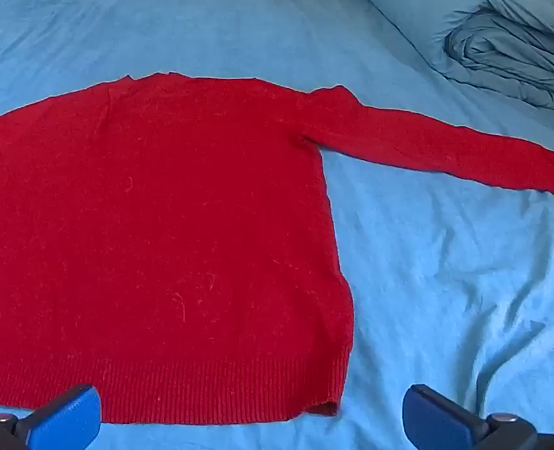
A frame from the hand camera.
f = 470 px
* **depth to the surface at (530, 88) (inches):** 29.0
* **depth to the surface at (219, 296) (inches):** 15.5
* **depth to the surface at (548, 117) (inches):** 29.7
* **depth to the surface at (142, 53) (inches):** 33.7
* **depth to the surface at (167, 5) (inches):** 44.6
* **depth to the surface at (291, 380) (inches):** 13.2
